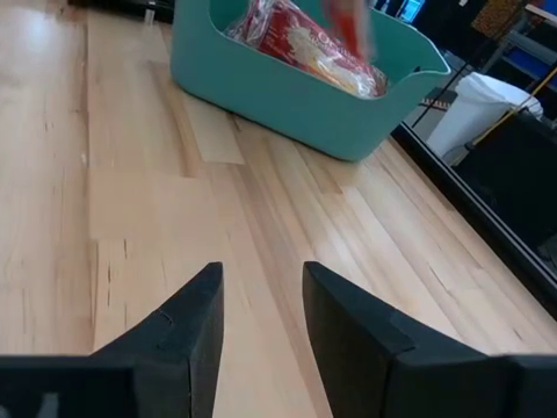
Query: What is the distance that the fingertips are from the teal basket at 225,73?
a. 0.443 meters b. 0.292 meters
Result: b. 0.292 meters
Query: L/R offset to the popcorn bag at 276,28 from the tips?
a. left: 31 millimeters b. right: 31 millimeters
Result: b. right: 31 millimeters
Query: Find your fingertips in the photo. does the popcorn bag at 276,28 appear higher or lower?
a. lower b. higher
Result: b. higher
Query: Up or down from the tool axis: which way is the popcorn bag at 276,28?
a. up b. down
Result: a. up
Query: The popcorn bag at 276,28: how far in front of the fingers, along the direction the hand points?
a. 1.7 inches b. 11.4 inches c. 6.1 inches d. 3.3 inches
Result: b. 11.4 inches
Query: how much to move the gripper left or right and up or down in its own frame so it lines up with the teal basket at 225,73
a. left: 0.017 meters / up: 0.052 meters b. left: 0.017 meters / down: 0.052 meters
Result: a. left: 0.017 meters / up: 0.052 meters
